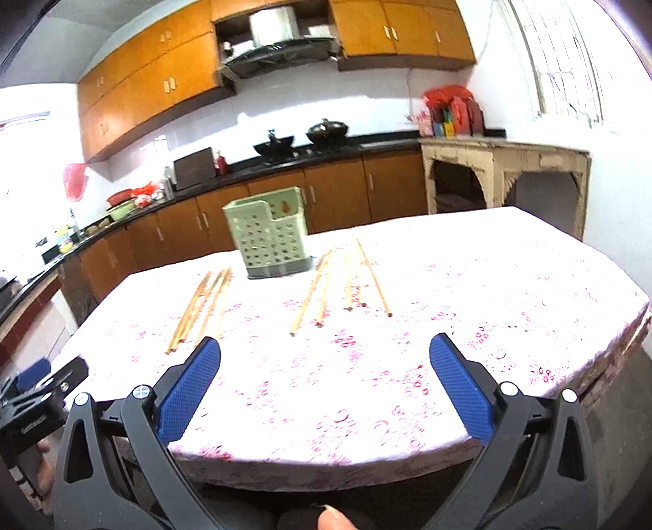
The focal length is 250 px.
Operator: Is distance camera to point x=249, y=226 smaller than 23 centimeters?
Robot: No.
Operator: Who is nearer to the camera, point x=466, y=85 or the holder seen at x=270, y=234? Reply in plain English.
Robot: Looks like the holder seen at x=270, y=234.
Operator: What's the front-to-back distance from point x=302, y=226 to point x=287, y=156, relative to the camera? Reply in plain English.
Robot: Point x=287, y=156 is 122.2 centimeters farther back.
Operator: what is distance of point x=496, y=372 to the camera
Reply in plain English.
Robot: Depth: 19.4 centimeters.
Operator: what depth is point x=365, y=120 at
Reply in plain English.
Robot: 183.3 centimeters, roughly.
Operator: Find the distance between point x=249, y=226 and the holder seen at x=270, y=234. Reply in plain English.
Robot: approx 4.1 centimeters
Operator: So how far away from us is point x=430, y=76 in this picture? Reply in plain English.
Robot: Point x=430, y=76 sits about 163.0 centimeters away.
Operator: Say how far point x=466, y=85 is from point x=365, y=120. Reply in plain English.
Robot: 104.2 centimeters or so.
